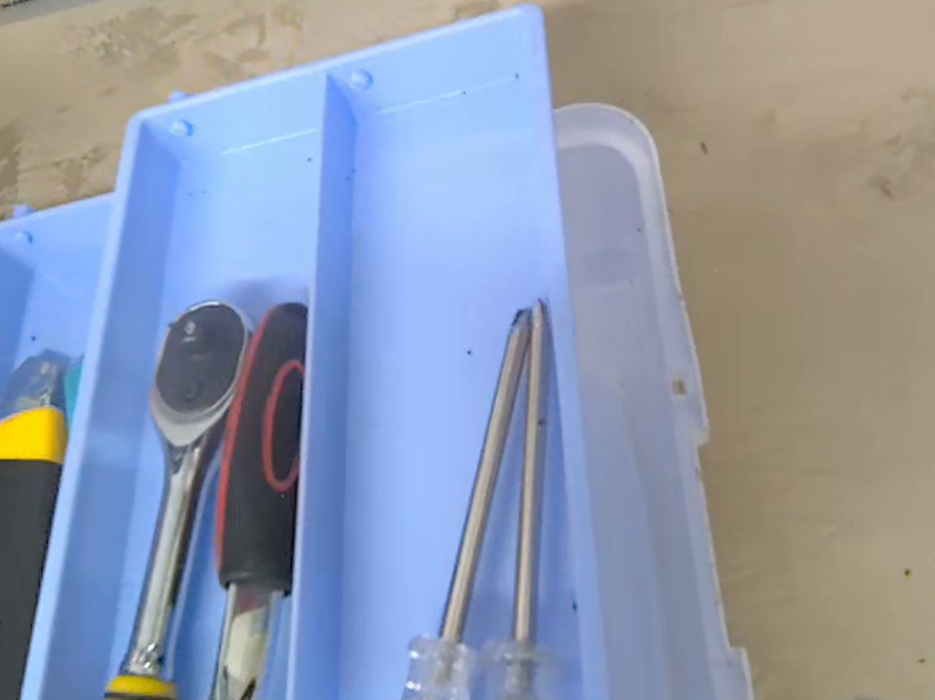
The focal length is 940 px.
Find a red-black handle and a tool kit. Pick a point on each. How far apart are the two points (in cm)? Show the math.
Red-black handle: pixel (261, 455), depth ≈ 20.8 cm
Tool kit: pixel (379, 691), depth ≈ 19.1 cm
Offset in the image plane ≈ 5.0 cm
Depth offset = 20.8 − 19.1 = 1.7 cm
Distance = √(offset in the image plane² + depth offset²) = √(5.0² + 1.7²) = 5.3 cm
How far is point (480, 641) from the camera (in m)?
0.186
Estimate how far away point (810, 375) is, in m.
0.300
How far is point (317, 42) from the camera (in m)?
0.464
